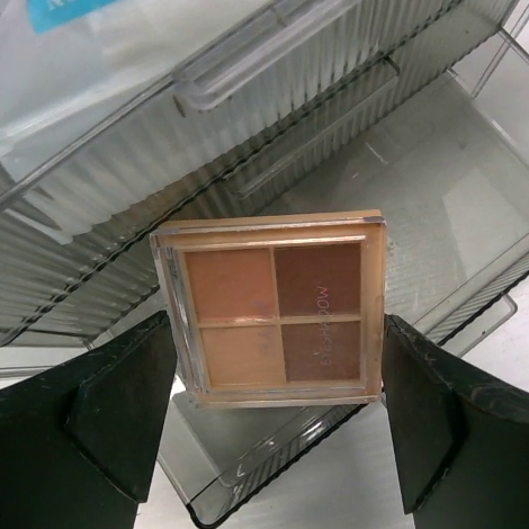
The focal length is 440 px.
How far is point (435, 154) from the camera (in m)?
0.250
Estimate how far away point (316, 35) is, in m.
0.110
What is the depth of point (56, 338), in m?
0.152
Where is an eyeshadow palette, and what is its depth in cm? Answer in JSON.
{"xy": [274, 297], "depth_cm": 13.2}
